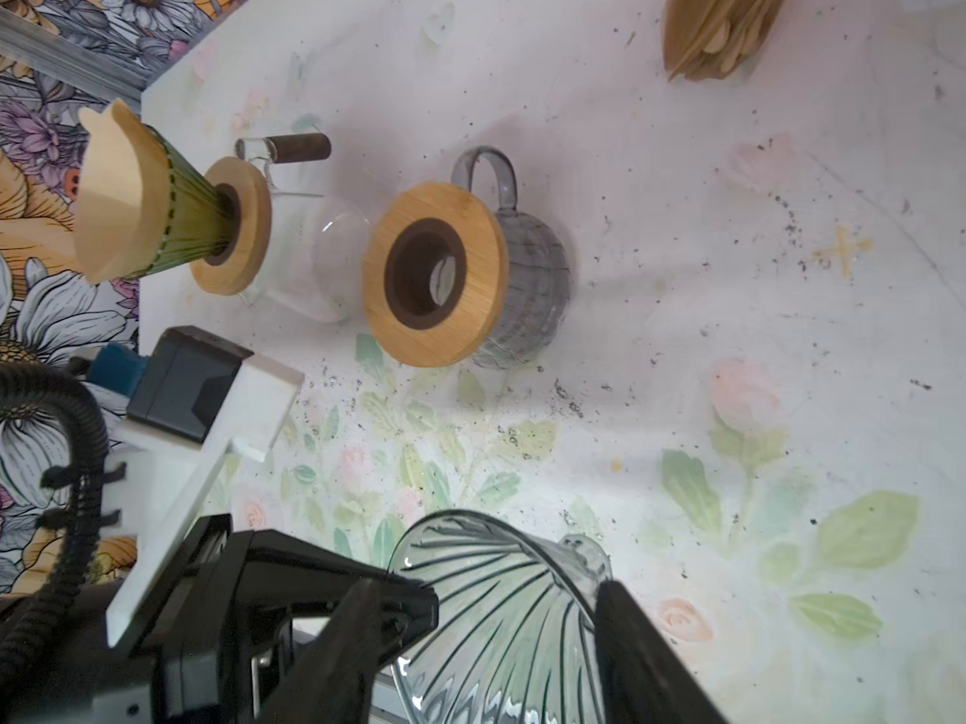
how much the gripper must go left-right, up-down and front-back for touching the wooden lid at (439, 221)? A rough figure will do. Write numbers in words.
Left: two centimetres, up: four centimetres, forward: twenty centimetres.
